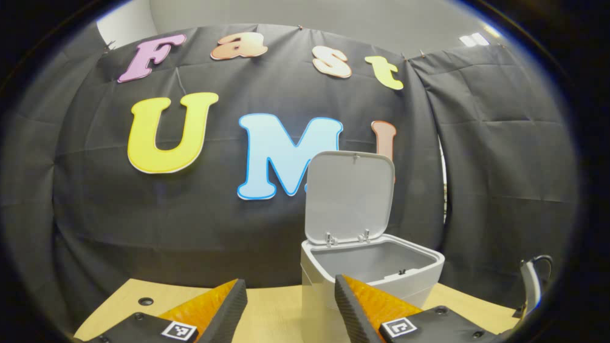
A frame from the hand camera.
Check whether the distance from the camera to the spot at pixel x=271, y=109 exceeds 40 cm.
Yes.

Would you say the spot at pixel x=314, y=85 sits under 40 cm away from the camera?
No.

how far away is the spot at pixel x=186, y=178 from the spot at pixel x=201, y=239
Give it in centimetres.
It's about 23.6 cm.

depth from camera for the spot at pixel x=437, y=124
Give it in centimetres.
The camera is 83.6 cm from the spot at pixel x=437, y=124.

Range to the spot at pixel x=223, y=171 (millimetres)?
Around 591 mm.

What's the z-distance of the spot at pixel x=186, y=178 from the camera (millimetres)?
Close to 542 mm.

